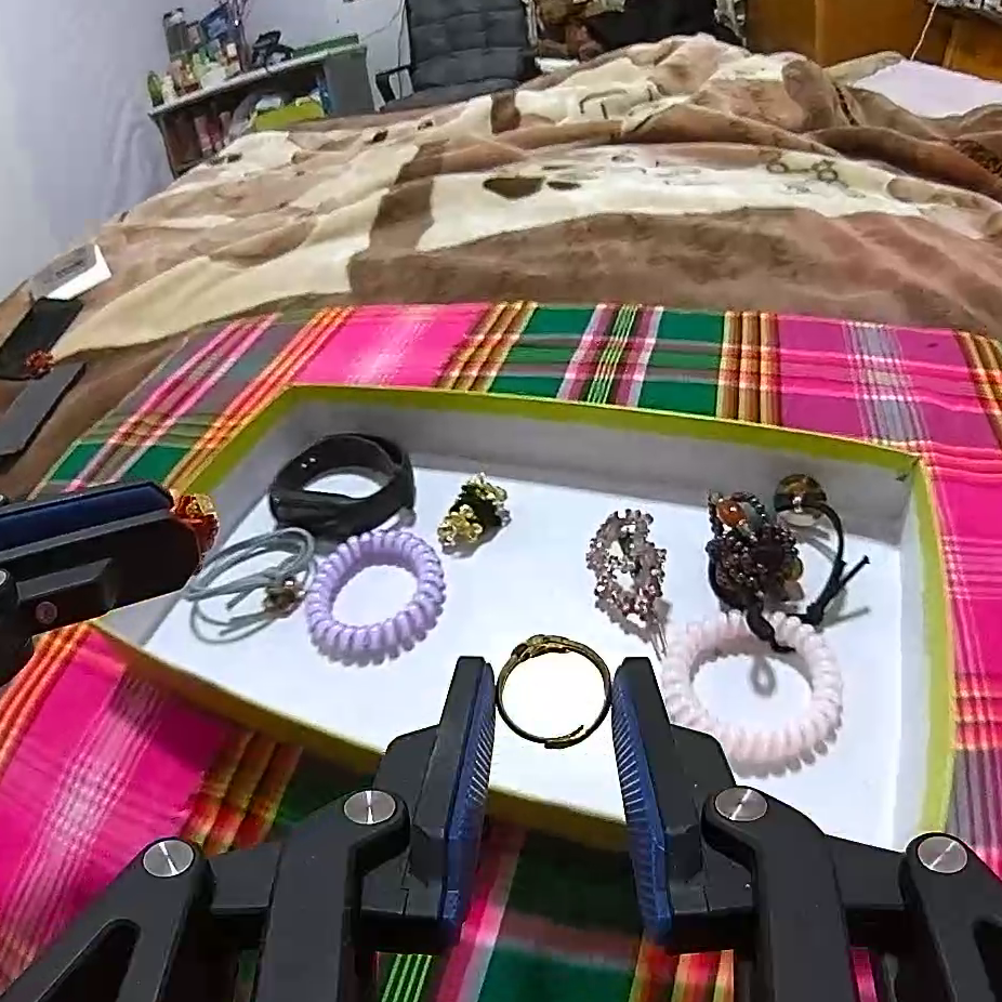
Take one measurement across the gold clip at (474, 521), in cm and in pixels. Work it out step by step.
Real size: about 2.7 cm
Opposite edges: (460, 544), (496, 485)
Size in pixels = sqrt((496 - 460)^2 + (544 - 485)^2) = 69 px
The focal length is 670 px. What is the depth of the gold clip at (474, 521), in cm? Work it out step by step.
Depth = focal length * real size / size in pixels = 670 * 2.7 / 69 = 26.2 cm
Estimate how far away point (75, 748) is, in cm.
19.6
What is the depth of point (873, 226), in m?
0.606
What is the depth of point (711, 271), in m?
0.565
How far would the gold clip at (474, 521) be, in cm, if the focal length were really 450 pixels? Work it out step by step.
Depth = focal length * real size / size in pixels = 450 * 2.7 / 69 = 17.6 cm
